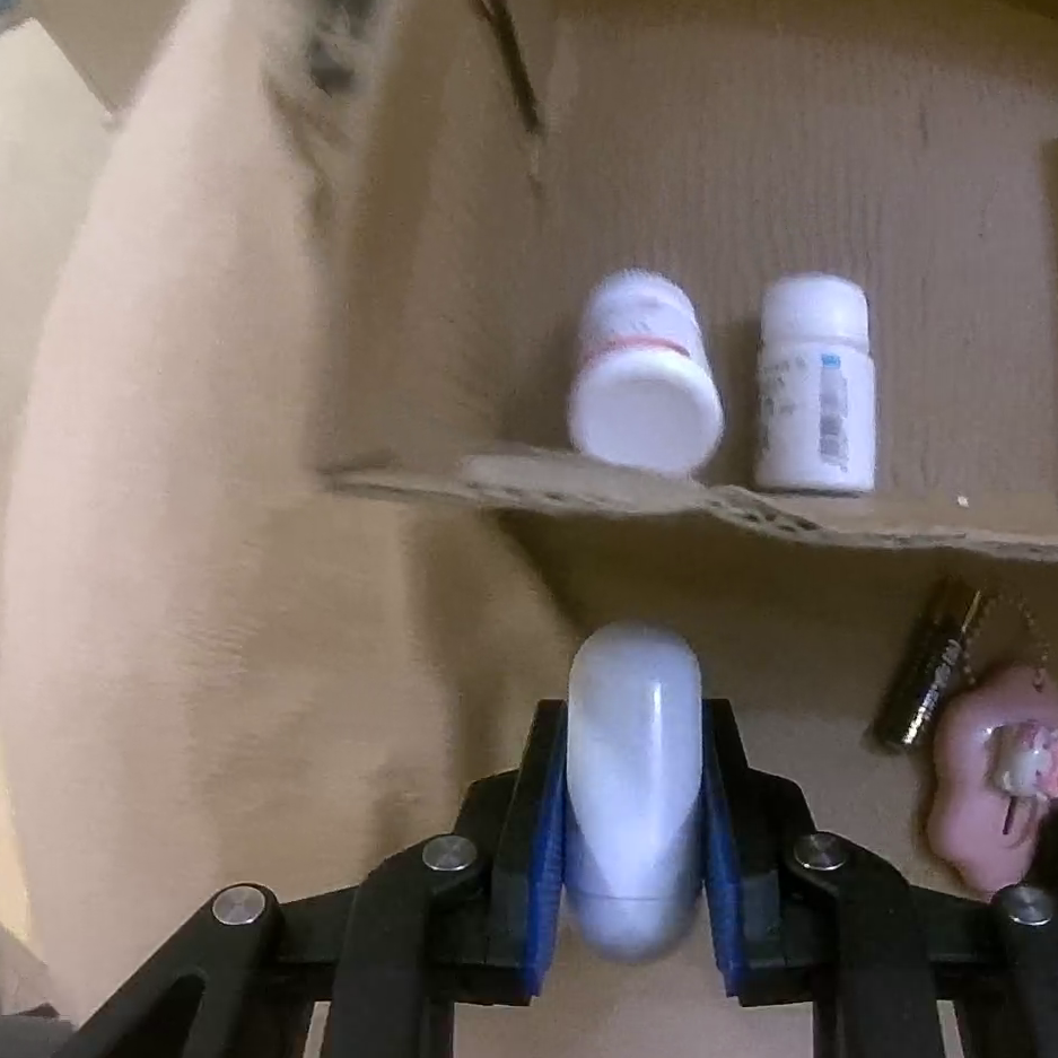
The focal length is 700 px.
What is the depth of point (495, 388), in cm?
14.3
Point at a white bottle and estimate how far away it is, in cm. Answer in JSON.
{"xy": [818, 377], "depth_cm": 14.4}
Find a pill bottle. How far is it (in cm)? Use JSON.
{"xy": [641, 398], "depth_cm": 11.8}
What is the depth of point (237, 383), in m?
0.163
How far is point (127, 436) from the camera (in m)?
0.160
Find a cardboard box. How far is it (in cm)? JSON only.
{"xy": [823, 15], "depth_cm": 16.1}
